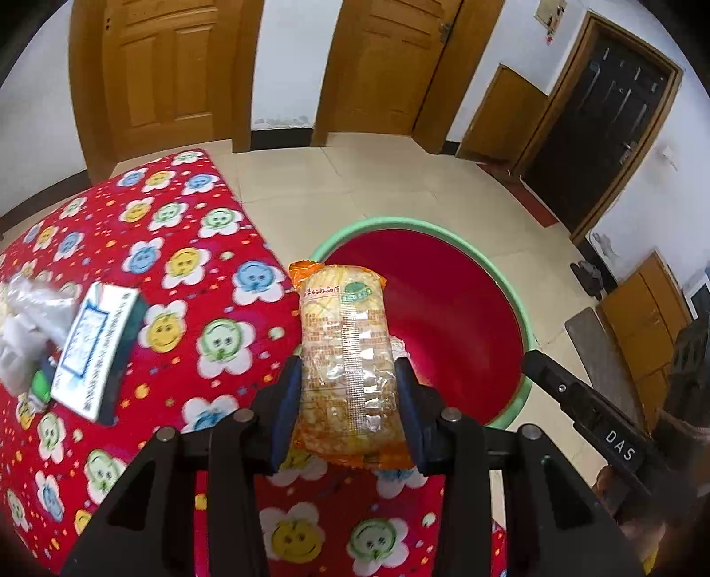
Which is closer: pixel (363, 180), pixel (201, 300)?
Pixel (201, 300).

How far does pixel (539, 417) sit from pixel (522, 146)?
2264 mm or so.

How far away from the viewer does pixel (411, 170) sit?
It's roughly 1507 mm from the lens.

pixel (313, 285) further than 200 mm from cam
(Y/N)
N

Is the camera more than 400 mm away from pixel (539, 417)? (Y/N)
Y

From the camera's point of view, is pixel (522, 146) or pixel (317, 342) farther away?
Pixel (522, 146) is the more distant one.

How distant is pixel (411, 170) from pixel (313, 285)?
Best guess: 1609 mm.

